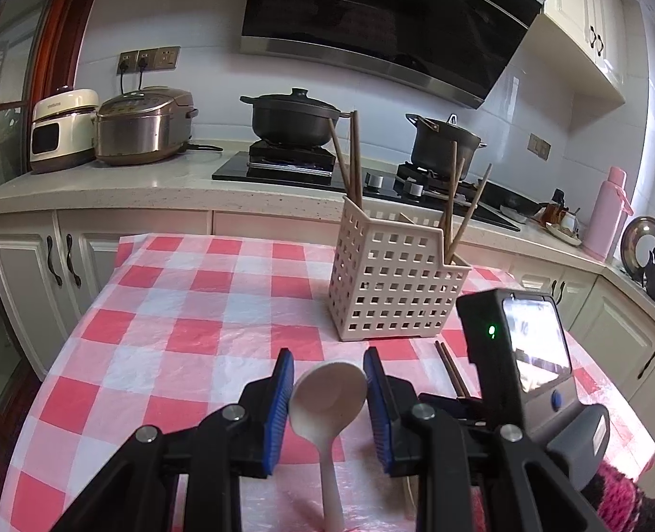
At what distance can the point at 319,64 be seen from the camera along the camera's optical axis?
0.88 metres

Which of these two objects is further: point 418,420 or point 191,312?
point 191,312

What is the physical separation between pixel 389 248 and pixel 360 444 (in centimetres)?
18.2

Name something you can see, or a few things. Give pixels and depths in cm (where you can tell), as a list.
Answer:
- white perforated utensil basket (395,277): 29.9 cm
- pink flask (609,210)
- cream spoon (328,401): 11.8 cm
- rice cooker (142,124): 56.1 cm

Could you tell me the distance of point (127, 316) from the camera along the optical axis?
290 millimetres

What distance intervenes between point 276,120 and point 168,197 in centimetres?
33.7

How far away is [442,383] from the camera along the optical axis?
291 millimetres

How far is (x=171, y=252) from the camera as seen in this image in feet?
1.46

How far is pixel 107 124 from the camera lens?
52.1 cm

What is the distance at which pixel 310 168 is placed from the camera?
71.0 cm

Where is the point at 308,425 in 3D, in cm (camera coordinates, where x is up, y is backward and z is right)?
(-6.9, -11.4, -0.8)

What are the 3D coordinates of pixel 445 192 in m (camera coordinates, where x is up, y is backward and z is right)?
(0.218, -0.797, 0.343)

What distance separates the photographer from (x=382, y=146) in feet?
3.51

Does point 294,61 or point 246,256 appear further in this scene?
point 294,61

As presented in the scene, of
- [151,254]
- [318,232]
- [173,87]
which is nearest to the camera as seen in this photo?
[151,254]

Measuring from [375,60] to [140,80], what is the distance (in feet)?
2.78

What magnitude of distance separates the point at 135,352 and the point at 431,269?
327 millimetres

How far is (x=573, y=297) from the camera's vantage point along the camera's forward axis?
2.760 feet
